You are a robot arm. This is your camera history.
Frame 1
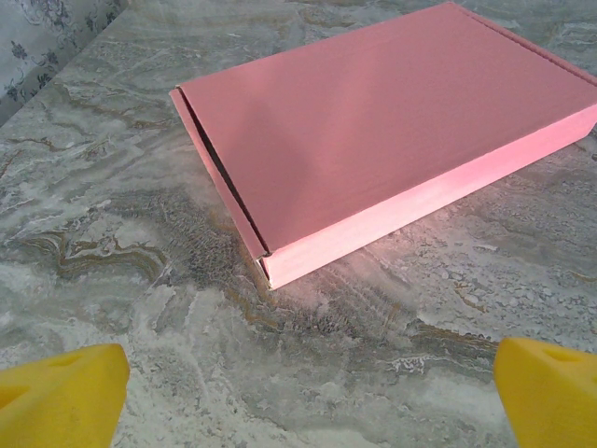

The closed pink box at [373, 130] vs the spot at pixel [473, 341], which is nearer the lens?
the spot at pixel [473, 341]
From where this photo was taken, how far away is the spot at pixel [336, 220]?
around 14.6cm
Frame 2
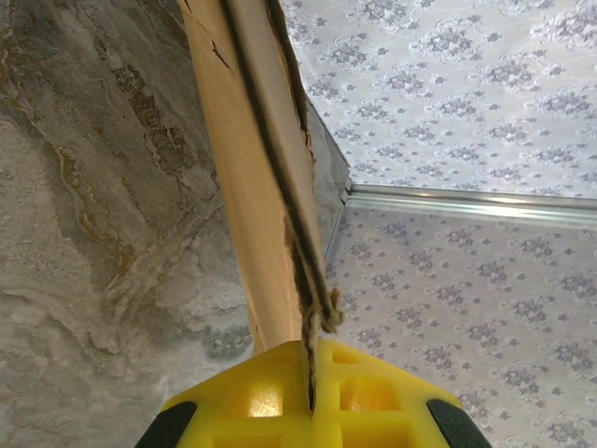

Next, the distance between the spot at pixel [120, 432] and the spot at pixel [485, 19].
around 57.8cm
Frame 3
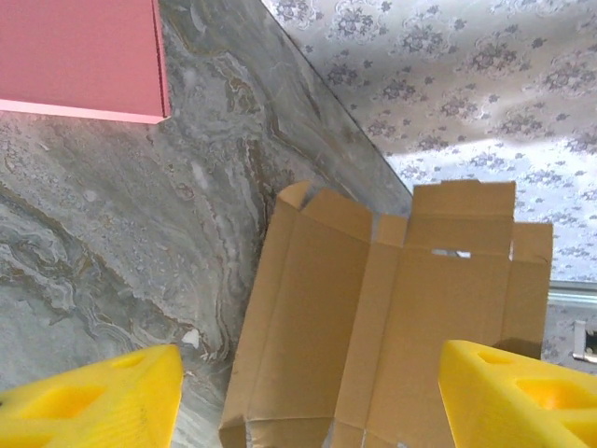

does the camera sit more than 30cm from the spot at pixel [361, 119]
yes
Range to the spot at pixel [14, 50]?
around 27.7cm
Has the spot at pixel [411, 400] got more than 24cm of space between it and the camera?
yes
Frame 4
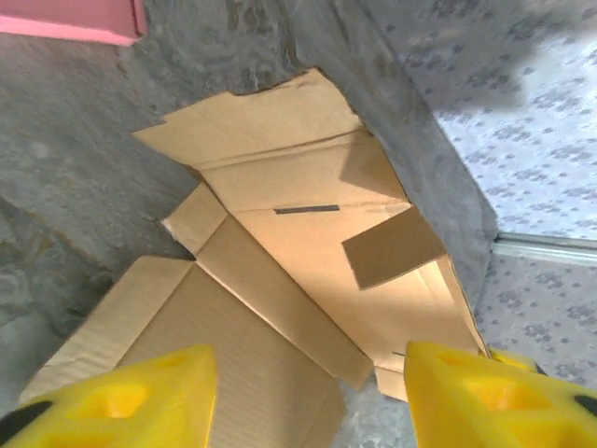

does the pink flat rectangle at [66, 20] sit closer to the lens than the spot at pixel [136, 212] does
yes
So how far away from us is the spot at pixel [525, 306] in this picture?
around 77.8cm
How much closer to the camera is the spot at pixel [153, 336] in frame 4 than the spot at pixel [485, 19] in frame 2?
10.6cm
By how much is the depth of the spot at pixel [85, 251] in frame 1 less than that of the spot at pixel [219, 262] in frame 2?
28.5cm
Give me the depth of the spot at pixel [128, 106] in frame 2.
around 33.6cm
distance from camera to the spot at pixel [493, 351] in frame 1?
around 14.0cm
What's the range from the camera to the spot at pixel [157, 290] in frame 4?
around 28.3cm
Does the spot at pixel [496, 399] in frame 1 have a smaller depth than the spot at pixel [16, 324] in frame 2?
yes
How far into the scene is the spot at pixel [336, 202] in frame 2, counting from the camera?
around 73.9cm
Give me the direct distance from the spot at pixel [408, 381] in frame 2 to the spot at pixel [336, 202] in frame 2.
around 67.6cm
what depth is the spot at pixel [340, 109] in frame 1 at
around 18.7cm
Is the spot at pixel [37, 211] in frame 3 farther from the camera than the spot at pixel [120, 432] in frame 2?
no
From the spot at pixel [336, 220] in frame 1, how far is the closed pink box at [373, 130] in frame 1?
around 5.6cm
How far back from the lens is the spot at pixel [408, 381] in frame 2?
around 6.9cm
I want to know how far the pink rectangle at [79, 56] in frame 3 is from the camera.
around 30.7cm
